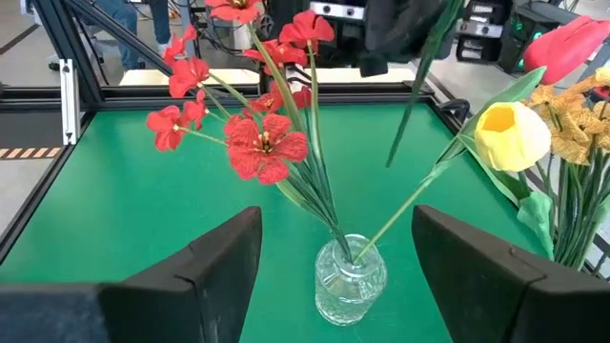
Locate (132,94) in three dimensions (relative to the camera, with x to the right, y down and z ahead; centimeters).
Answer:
(-37.5, -16.4, 67.4)

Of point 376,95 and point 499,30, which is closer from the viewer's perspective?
point 499,30

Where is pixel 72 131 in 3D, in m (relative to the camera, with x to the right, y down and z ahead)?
(-0.417, -0.069, 0.552)

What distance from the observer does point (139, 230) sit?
43.2 cm

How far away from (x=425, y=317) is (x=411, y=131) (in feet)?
1.296

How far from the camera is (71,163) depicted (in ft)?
1.698

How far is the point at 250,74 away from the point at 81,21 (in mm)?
358

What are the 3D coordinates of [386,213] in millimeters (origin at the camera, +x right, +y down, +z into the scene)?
(129, 69, 483)

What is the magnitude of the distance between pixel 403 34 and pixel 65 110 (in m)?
0.594

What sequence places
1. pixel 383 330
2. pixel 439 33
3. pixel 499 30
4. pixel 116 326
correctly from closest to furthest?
1. pixel 116 326
2. pixel 439 33
3. pixel 499 30
4. pixel 383 330

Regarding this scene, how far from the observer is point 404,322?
0.362m

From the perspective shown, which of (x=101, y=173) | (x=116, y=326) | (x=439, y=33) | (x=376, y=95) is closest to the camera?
(x=116, y=326)

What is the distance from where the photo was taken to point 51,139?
1.824 feet

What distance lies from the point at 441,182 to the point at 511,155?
412mm

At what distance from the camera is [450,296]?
0.274ft

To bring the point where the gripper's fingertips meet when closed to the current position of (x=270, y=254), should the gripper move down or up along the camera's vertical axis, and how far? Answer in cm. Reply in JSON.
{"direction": "down", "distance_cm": 9.7}

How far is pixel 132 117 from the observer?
2.066 ft

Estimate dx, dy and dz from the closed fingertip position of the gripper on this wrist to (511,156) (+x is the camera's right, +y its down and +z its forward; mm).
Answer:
(96, -25, 49)

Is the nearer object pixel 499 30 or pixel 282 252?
pixel 499 30

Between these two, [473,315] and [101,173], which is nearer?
[473,315]

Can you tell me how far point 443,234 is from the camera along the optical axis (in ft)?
0.279

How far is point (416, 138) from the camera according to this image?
2.097 feet

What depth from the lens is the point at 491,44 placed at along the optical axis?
27.2cm

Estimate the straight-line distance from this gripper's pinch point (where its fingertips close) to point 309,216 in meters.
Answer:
0.363

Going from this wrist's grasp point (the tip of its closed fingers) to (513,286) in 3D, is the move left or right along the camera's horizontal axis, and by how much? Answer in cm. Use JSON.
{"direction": "right", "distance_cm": 3.1}

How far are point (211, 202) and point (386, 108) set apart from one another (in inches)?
18.01

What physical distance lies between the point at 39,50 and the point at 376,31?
3.460 metres
